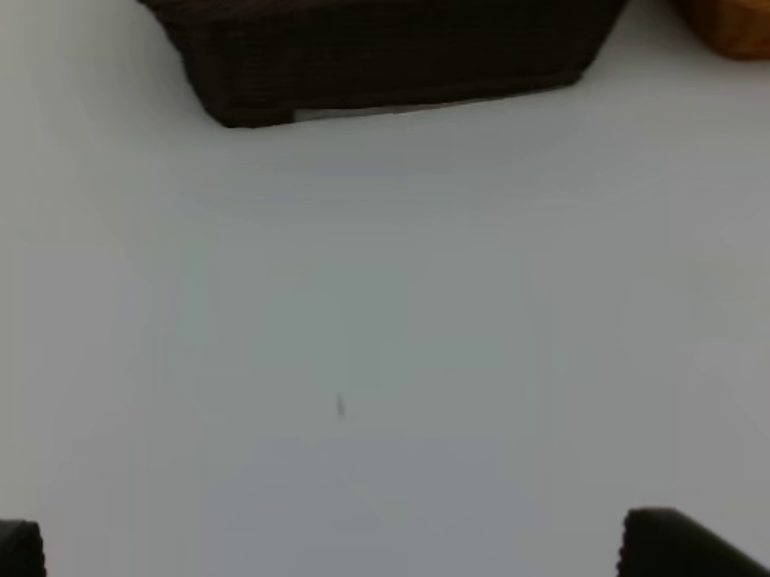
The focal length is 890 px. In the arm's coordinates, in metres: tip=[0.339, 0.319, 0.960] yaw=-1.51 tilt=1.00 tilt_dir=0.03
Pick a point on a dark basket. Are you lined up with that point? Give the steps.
Dark basket: at (387, 55)
Spot straight below the gripper: below the picture
Offset right in the picture ≈ 0.054 m
Offset up in the picture ≈ 0.355 m
Picture right, in the arm's axes = (cos(yaw), sin(yaw)) = (cos(-1.51), sin(-1.51)) = (0.061, -0.998)
Picture up, in the arm's axes = (-sin(yaw), cos(yaw)) = (0.998, 0.061)
Move = offset right * picture right + offset up * picture up = 0.054 * (0.061, -0.998) + 0.355 * (0.998, 0.061) = (0.358, -0.032) m
Target = tip + move = (0.339, 0.319) + (0.358, -0.032) = (0.697, 0.287) m
Length of the move = sqrt(0.358^2 + (-0.032)^2) = 0.359 m
Lined up (within 0.02 m)? 0.359 >= 0.02, so no
